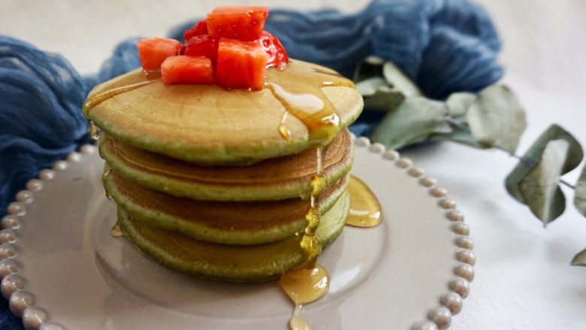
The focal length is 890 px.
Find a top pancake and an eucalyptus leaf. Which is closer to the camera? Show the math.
Top pancake: pixel (221, 116), depth ~ 32.9 cm
Eucalyptus leaf: pixel (546, 183), depth ~ 40.4 cm
Compare the depths: 32.9 < 40.4
Closer to the camera: top pancake
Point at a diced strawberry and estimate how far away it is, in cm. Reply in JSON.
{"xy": [237, 22], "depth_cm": 35.6}
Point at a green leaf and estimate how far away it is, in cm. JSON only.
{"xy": [545, 173], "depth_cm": 40.3}
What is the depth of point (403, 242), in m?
0.370
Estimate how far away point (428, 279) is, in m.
0.349
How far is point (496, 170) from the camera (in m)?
0.482
